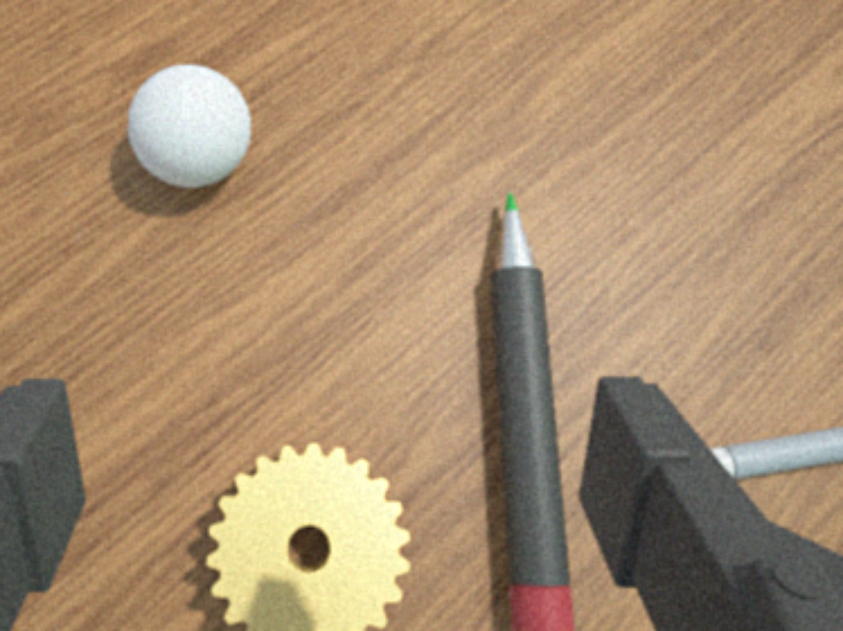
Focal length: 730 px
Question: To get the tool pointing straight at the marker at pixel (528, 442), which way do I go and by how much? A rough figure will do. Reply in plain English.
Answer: 0.06 m to the right and 0.08 m down, roughly.

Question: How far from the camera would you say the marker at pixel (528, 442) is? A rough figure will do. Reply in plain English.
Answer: About 0.23 m.

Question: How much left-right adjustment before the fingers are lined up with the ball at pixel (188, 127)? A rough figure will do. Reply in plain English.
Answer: 0.05 m to the left or so.

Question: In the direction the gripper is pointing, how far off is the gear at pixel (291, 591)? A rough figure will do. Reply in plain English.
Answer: The gear at pixel (291, 591) is 0.06 m ahead.

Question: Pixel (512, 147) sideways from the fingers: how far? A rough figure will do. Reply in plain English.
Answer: Estimate: 0.07 m to the right.

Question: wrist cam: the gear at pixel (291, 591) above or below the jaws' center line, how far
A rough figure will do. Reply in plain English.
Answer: Approximately 0.10 m down.

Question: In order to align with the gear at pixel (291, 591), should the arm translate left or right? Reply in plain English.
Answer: From what I can see, left.

